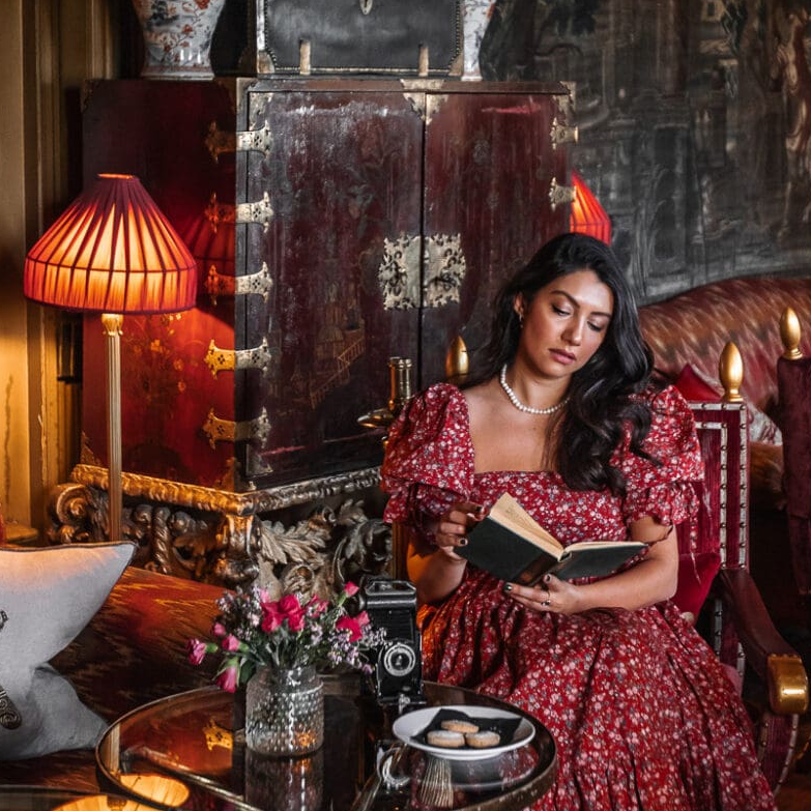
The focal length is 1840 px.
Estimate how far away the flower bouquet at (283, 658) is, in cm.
294.3
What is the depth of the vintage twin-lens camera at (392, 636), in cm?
315.2
